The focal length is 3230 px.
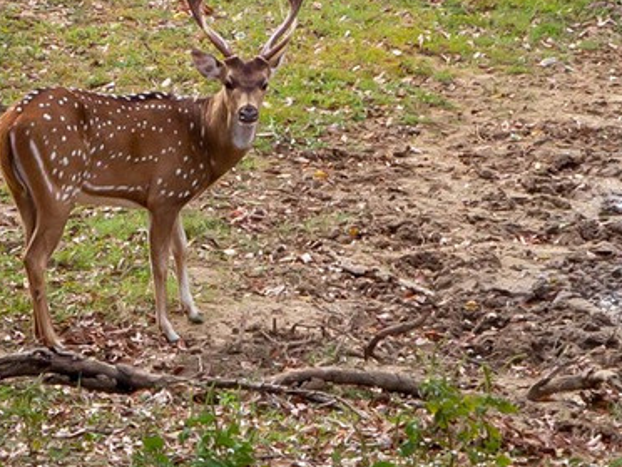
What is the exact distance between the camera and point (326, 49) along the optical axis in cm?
2968

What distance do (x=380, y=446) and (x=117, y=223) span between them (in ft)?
23.2

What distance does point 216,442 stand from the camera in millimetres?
11845

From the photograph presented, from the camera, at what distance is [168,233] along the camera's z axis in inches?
766

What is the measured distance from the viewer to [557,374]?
18362mm

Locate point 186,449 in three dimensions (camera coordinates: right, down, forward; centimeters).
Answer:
(-59, 101, 1519)

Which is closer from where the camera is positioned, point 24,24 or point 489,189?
point 489,189

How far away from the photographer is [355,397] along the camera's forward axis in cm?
1697

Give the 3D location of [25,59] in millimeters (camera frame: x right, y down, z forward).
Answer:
(-2494, -1521, 28223)

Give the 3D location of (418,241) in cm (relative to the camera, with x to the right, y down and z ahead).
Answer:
(75, 6, 2254)

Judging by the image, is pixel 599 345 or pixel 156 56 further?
pixel 156 56

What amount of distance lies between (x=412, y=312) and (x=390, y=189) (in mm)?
4133

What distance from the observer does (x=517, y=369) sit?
61.7 feet

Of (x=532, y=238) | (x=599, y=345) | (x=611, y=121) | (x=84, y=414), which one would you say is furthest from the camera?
(x=611, y=121)

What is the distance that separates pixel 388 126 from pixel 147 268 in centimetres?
645

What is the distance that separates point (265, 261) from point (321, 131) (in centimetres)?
507

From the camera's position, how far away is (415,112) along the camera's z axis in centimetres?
2748

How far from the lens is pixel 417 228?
2287cm

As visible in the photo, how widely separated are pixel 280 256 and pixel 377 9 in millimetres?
10467

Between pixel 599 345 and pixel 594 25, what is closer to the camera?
pixel 599 345

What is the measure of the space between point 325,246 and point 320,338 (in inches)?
129

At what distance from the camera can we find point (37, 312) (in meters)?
18.2

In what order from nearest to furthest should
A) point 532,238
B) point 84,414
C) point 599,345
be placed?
point 84,414 → point 599,345 → point 532,238
